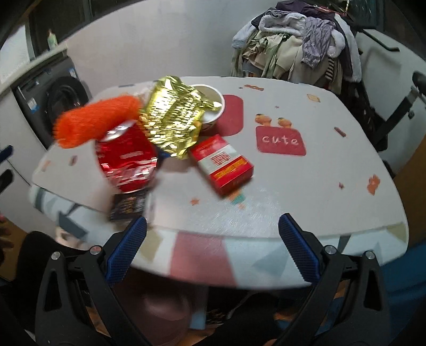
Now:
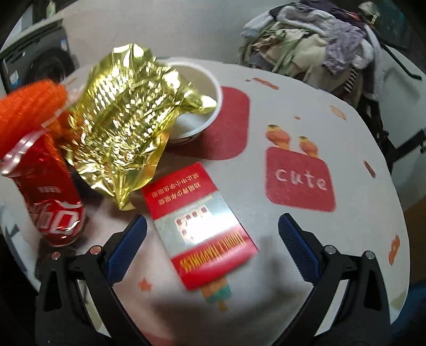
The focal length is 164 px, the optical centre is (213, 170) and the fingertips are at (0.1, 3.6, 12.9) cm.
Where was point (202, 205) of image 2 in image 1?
[223, 150]
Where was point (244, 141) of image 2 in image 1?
[241, 124]
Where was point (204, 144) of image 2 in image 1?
[217, 129]
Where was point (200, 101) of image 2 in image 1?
[213, 104]
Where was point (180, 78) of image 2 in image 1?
[199, 93]
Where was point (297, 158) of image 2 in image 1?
[276, 129]
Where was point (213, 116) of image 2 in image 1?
[221, 112]
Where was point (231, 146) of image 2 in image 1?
[233, 128]
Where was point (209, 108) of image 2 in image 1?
[218, 107]
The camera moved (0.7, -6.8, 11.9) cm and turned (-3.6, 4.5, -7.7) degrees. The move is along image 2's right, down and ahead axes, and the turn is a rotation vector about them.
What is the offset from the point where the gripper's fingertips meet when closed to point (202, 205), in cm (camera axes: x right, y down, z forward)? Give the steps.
Match in image 1: (223, 150)
Lens distortion: small
Corrected for the turn = (223, 150) rotated by (3.6, -4.5, 7.7) degrees = (213, 140)
Parallax in y = 140 - 205 = -65 px
Pixels from centre = 140 - 170 = -30 px
Depth = (focal length * move down - pixels from centre * move ahead) / parallax = (164 * (-6.8) - (-30) * 11.9) / (-65) = (-1115.2 - (-357)) / (-65) = -758.2 / (-65) = 11.7 cm
Right of the camera = (x - centre x) * depth / focal length = (202 - 213) * 11.7 / 164 = -0.8 cm
Down from the camera = (y - centre y) * depth / focal length = (205 - 170) * 11.7 / 164 = 2.5 cm
Offset = (right, down, depth) - fingertips = (-0.8, 2.5, 11.7) - (0.1, 3.6, 12.9) = (-0.9, -1.1, -1.2) cm
Between the fingers? maybe
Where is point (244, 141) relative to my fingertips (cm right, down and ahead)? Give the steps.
Match in image 1: (241, 124)
Lens distortion: too large to triangulate
Estimated depth ~ 19.3 cm
Right of the camera ~ 3.8 cm
Down from the camera ~ -3.5 cm
Offset = (right, down, depth) - fingertips = (3.8, -3.5, 19.3) - (0.1, 3.6, 12.9) = (3.7, -7.1, 6.4) cm
Between the fingers? no
